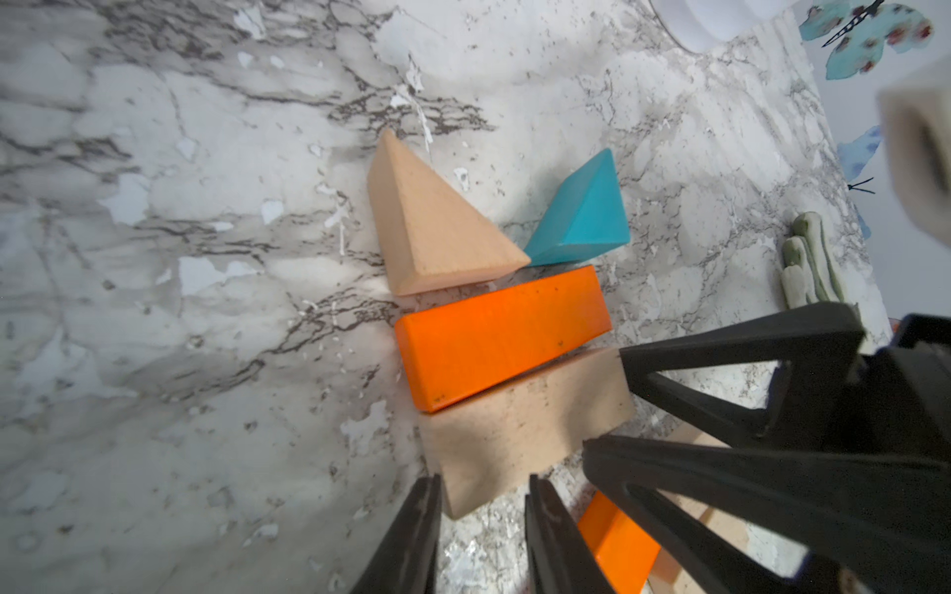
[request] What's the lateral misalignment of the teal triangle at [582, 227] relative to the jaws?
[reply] right: 3.9 cm
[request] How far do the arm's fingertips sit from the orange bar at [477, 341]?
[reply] 4.1 cm
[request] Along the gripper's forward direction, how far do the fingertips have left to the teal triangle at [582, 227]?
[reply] 6.0 cm
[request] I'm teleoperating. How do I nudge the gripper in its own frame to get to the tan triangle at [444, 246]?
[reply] left: 1.0 cm, then up: 5.8 cm, then forward: 2.9 cm
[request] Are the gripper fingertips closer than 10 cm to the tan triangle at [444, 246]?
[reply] yes
